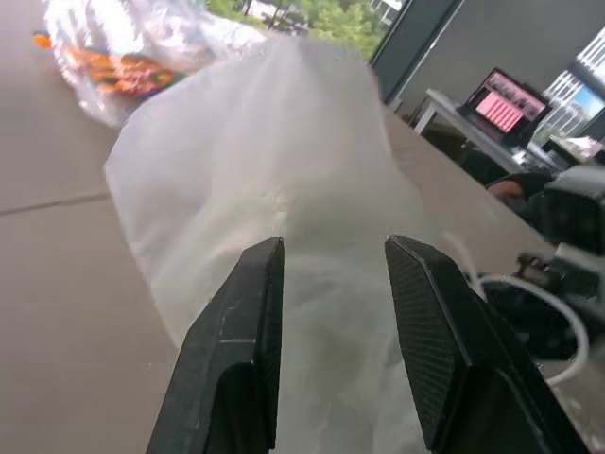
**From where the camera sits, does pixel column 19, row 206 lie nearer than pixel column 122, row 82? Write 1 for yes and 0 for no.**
1

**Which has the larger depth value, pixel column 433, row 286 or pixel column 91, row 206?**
Pixel column 91, row 206

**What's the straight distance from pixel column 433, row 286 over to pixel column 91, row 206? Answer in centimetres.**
21.2 cm

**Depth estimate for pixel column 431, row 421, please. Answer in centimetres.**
6.8 cm

